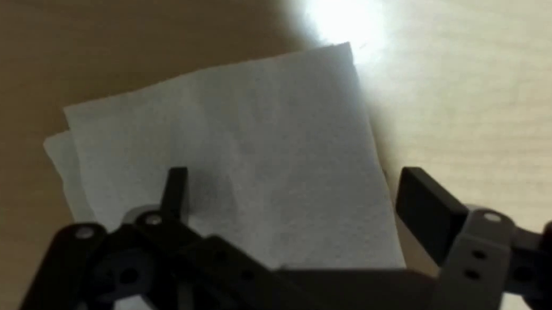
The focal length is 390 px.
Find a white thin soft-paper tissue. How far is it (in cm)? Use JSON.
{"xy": [257, 121], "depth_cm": 17.4}
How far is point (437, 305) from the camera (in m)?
0.07
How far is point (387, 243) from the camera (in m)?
0.18
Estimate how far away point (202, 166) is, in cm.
17.4
